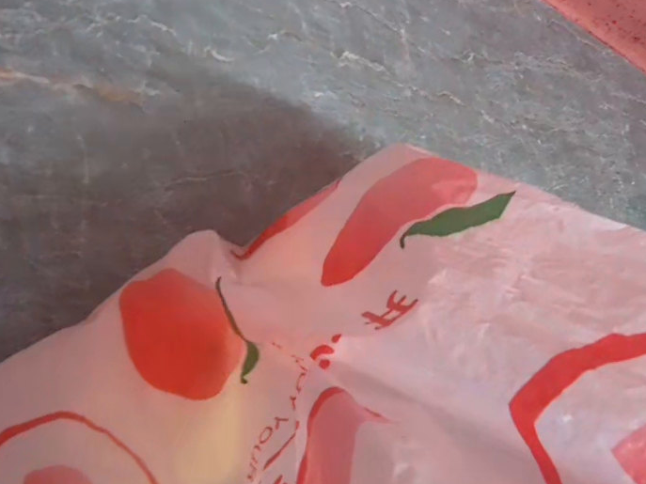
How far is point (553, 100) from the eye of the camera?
1.789ft

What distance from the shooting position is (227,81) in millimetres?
357

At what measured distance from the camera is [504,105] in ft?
1.642

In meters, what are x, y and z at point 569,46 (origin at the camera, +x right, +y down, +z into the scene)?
(0.226, -0.162, 0.596)

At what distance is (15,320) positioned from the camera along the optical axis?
0.251 m

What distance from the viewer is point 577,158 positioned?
0.536 m

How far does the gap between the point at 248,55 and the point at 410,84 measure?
0.403ft

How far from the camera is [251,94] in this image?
363mm

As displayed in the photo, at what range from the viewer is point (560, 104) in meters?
0.551

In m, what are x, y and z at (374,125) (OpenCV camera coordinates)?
(0.034, -0.065, 0.410)

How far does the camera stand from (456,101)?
468 millimetres

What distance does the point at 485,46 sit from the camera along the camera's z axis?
51.4 centimetres

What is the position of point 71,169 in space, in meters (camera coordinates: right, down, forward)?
(-0.106, -0.027, 0.289)
